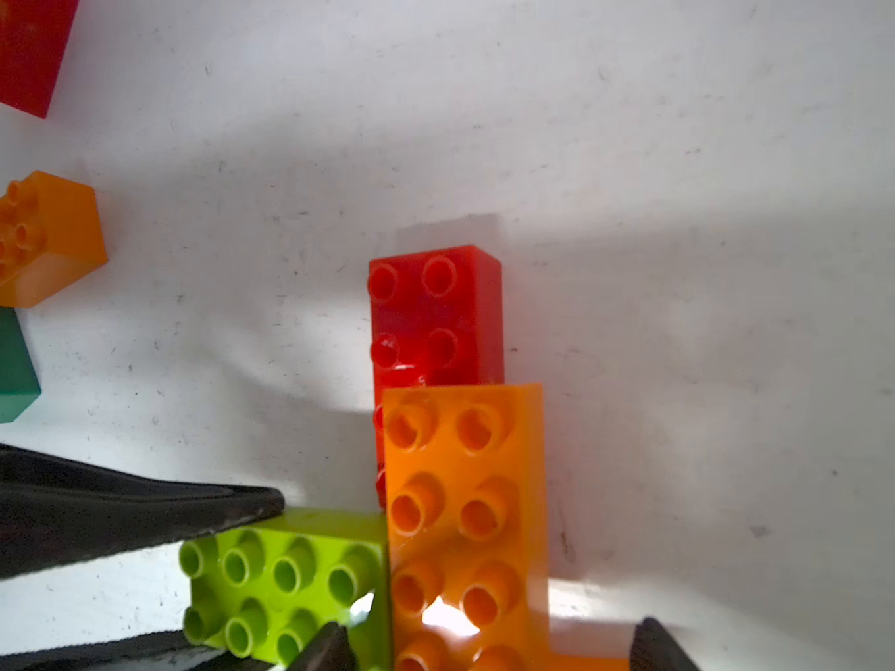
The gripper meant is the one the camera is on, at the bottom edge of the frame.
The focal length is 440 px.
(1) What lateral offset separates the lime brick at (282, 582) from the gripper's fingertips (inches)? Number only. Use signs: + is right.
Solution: -2.0
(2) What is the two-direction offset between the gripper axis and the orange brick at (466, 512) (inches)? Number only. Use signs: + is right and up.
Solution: (-0.2, 1.1)
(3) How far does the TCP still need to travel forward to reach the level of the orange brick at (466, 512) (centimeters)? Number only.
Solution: 0.6
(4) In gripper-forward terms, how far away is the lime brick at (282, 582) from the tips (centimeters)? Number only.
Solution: 1.2
